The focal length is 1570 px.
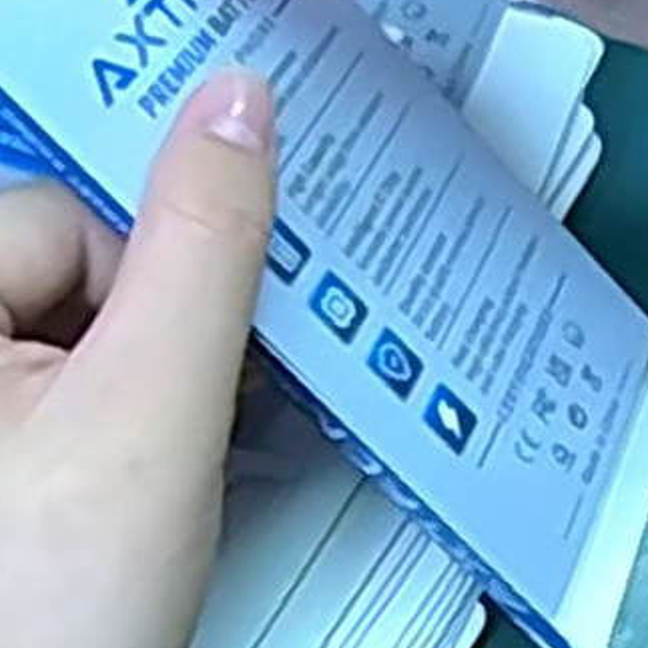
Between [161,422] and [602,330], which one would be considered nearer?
[161,422]

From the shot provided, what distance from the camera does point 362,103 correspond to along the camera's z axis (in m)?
0.281

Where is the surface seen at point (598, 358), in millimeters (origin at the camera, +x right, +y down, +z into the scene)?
(52, 6, 295)

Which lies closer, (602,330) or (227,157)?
(227,157)

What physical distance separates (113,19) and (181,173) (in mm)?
33

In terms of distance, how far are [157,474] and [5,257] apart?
41 millimetres

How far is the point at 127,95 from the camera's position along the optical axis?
0.795 ft

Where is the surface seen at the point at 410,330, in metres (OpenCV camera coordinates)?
(0.015, 0.001, 0.264)

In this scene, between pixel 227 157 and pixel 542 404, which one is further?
pixel 542 404

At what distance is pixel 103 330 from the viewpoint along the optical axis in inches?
8.68

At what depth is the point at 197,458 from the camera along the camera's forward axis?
0.731 ft

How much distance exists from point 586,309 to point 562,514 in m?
0.046

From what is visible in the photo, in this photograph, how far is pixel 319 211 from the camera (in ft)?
0.856

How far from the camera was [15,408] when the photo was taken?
219 millimetres

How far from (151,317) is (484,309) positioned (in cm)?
7.8

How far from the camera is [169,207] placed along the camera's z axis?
8.95 inches

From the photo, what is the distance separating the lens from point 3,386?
0.221 metres

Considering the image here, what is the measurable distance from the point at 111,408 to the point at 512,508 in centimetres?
8.0

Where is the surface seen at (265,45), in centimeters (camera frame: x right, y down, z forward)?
(-1.0, -4.7, 26.9)

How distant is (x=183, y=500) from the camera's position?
221 millimetres

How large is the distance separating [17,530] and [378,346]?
0.072 m
